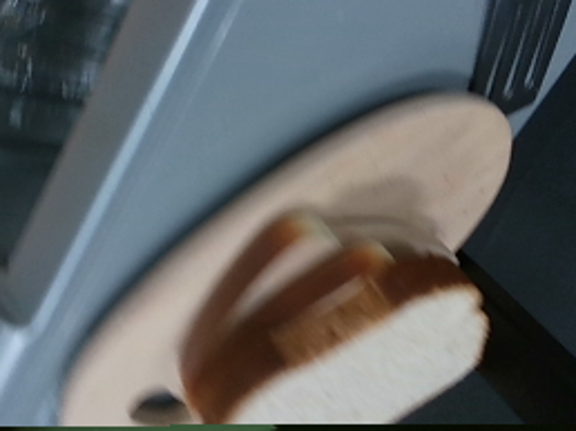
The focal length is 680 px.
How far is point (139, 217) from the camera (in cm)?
22.0
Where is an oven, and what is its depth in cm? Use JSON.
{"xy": [3, 128], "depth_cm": 32.6}
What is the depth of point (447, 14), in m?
0.23
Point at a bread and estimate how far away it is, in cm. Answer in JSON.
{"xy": [358, 340], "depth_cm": 20.7}
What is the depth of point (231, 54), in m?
0.20
